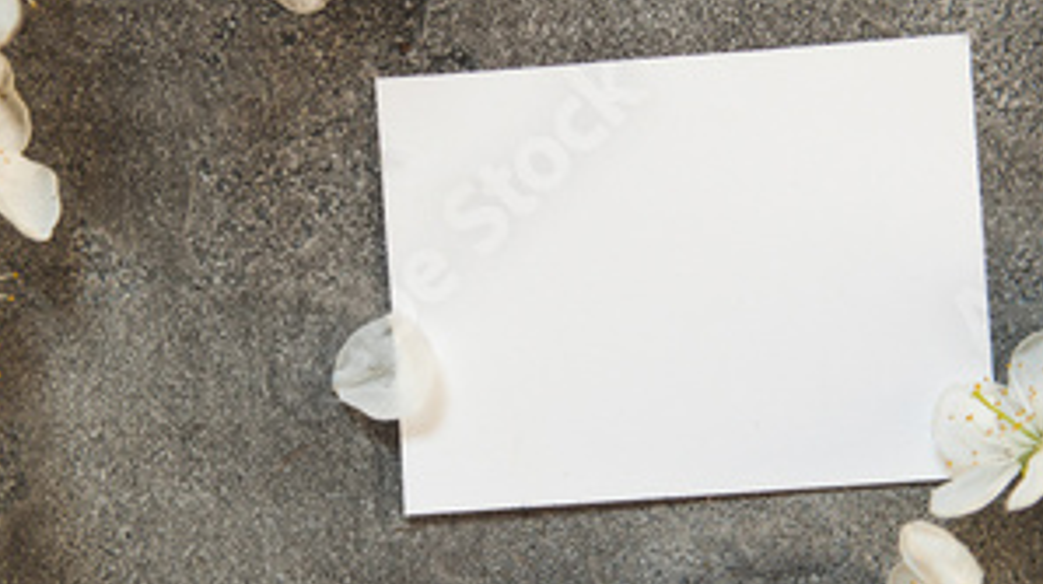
How far from the camera would you say the white paper rectangle is? -> 8.5 inches
Tell me if the white paper rectangle is wider than 7 inches. (Y/N) -> N
